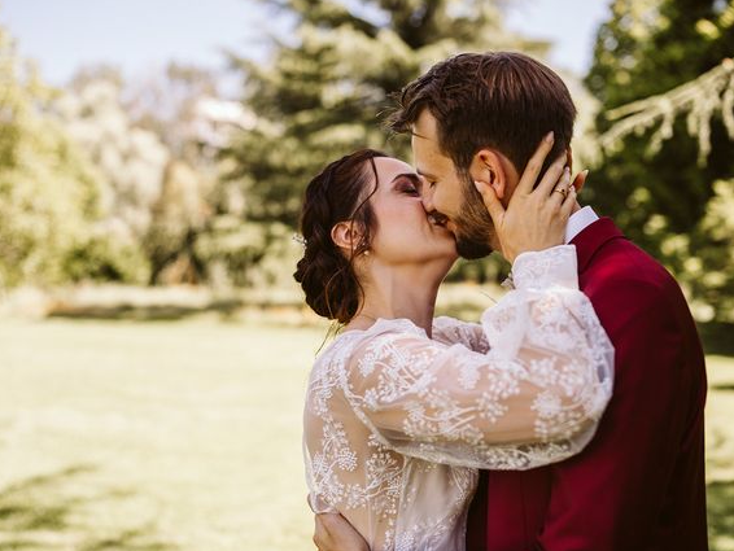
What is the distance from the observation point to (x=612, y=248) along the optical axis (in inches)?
66.1

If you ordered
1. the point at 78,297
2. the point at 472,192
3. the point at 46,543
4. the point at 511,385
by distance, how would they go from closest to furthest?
the point at 511,385, the point at 472,192, the point at 46,543, the point at 78,297

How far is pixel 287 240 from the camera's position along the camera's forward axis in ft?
78.9

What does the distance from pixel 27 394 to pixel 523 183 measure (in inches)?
483

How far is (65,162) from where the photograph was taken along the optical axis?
3121 cm

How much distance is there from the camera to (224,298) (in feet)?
97.3

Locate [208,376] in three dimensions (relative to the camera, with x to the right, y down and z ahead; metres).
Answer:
(-2.96, 1.89, 15.00)

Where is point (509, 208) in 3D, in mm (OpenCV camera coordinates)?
(312, -148, 1756)

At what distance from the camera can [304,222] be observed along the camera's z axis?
2406 mm

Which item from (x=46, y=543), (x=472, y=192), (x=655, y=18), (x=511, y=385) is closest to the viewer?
(x=511, y=385)

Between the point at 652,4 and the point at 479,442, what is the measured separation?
78.5 feet

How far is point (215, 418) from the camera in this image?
11306 mm

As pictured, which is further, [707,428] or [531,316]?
[707,428]

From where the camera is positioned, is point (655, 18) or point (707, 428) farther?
point (655, 18)

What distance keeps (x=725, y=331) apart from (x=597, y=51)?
31.7ft

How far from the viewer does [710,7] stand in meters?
16.8

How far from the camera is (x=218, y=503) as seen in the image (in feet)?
24.4

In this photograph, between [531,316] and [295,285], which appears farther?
[295,285]

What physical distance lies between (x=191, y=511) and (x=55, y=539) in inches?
48.4

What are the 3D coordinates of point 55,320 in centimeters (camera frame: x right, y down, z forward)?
(-1038, 151, 2696)

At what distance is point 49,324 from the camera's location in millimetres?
25212

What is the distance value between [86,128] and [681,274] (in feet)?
139

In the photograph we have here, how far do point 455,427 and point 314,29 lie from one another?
23906 mm
